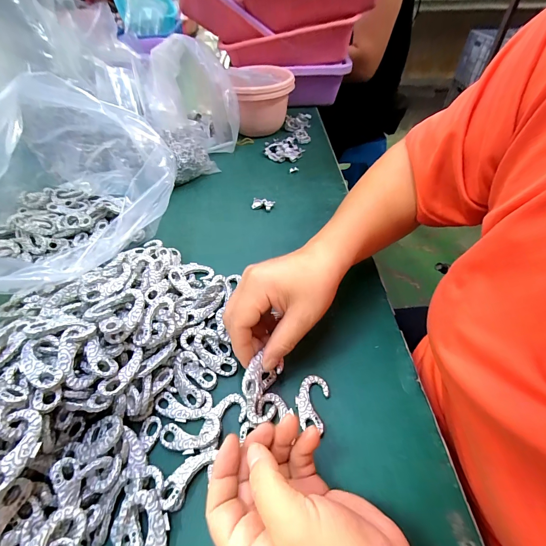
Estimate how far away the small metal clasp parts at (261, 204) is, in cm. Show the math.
Opposite edges: (251, 203), (274, 205)
True span: about 3.4 cm
Apparent span = sqrt((274 - 251)^2 + (205 - 203)^2) = 23 px
Focal length: about 290 px
Distance = focal length * true span / apparent span = 290 * 3.4 / 23 = 42.9 cm
